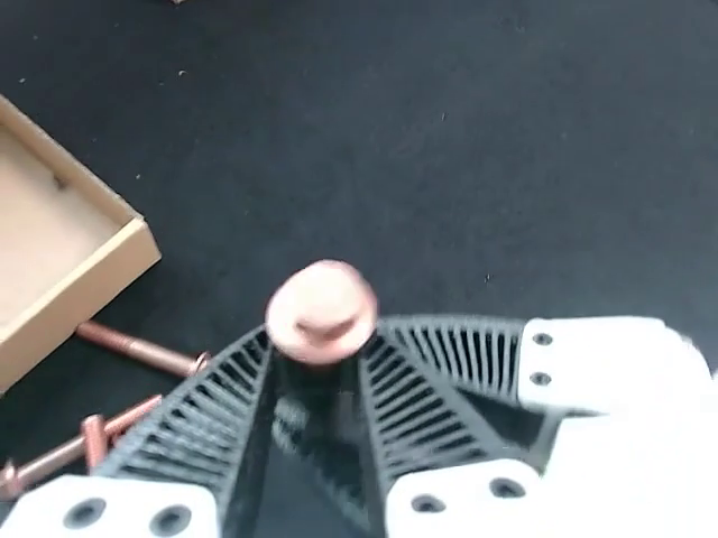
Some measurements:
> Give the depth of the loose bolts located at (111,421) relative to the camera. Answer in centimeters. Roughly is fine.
The camera is 23 centimeters from the loose bolts located at (111,421).
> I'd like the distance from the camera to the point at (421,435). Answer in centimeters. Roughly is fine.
It's 9 centimeters away.
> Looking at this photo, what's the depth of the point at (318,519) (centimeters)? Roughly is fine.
Approximately 24 centimeters.
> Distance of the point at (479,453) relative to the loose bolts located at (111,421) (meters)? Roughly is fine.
Roughly 0.20 meters.
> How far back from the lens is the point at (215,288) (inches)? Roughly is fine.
10 inches or so.
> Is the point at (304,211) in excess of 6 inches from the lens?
Yes.
